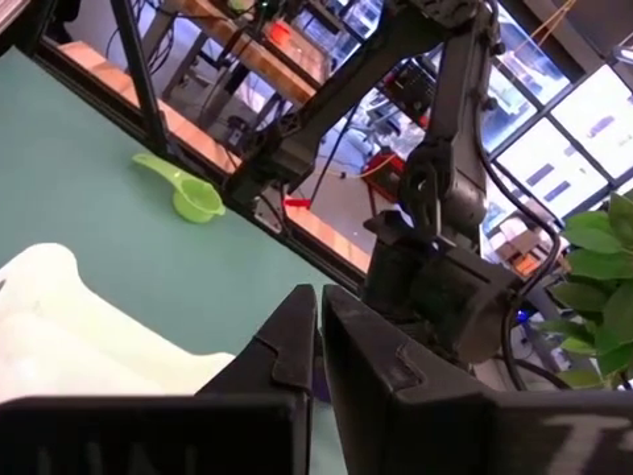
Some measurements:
Out of point (132, 240) and point (605, 36), the one further from the camera is point (605, 36).
Out of point (545, 152) and point (442, 246), the one further from the camera is point (545, 152).
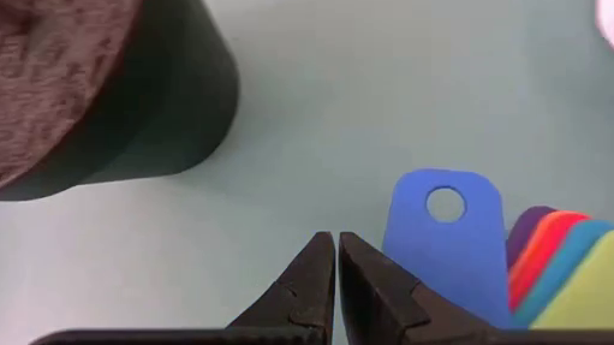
Out of point (48, 275) and point (560, 171), the one further from the camera is point (48, 275).
Out of point (177, 118) and point (487, 214), the one further from the camera is point (177, 118).
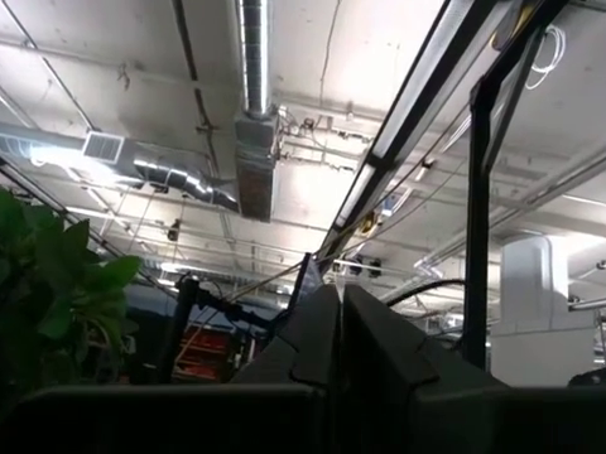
Out of point (308, 192) and point (90, 43), the one further from the camera is point (308, 192).
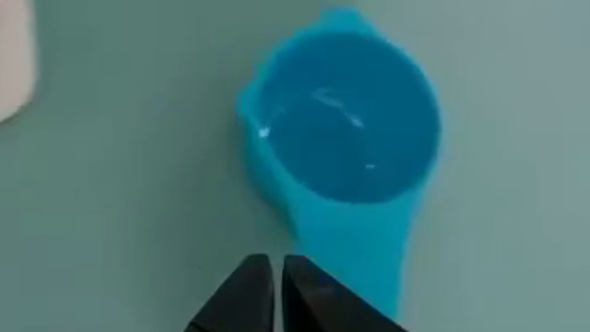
Out of point (337, 46) and point (492, 5), the one further from the camera is point (492, 5).
